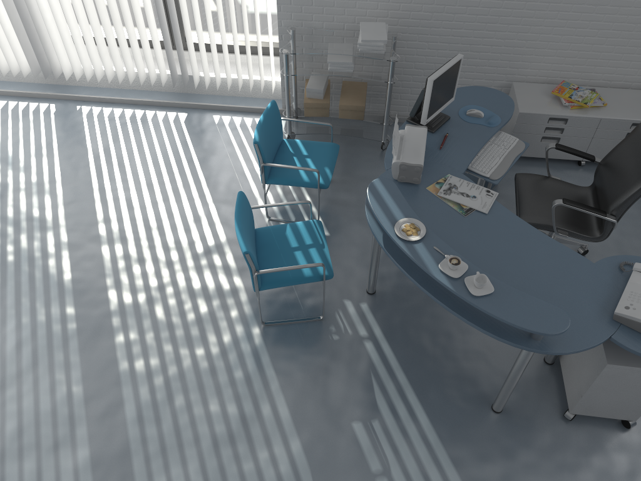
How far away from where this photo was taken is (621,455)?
2.96m

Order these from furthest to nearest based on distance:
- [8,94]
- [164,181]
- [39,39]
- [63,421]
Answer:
1. [8,94]
2. [39,39]
3. [164,181]
4. [63,421]

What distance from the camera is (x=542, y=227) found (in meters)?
3.50

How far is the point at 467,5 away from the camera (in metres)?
4.14

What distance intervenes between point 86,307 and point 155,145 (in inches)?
65.6

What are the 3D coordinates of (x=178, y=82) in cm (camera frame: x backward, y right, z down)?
(-516, -132, -146)

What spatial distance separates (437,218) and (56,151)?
3320mm

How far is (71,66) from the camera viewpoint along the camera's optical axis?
5.11 metres

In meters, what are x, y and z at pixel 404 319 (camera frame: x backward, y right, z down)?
(-3.53, 0.54, 0.50)

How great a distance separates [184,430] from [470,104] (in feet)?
9.07

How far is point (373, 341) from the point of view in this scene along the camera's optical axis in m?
3.42

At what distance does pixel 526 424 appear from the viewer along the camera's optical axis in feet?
10.1

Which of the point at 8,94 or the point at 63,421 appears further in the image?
the point at 8,94

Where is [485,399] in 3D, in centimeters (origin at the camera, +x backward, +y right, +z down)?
(-317, 94, 91)

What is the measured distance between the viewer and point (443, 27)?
14.1ft

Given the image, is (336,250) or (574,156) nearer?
(336,250)

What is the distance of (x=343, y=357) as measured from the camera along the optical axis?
3350mm

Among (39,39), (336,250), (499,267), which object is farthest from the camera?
(39,39)

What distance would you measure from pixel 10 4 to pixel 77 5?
600mm

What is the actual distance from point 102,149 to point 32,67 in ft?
3.89

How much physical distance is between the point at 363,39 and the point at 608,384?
2740 mm

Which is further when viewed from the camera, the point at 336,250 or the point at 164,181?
the point at 164,181

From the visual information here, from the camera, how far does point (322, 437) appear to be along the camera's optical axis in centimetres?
302
